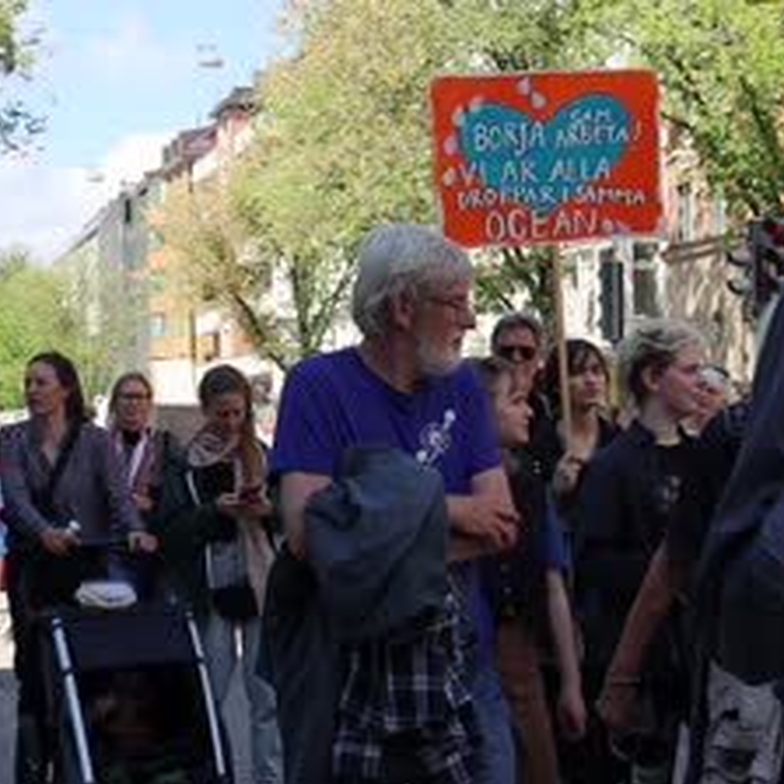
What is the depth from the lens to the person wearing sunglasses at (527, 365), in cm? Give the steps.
Opposite edges: (528, 312), (535, 411)
Actual size parallel to the image plane: about 37.4 cm
Size in pixels = sqrt((535 - 528)^2 + (411 - 312)^2) = 99 px
Focal length: about 2560 px
Depth = focal length * actual size / size in pixels = 2560 * 37.4 / 99 = 967.1 cm
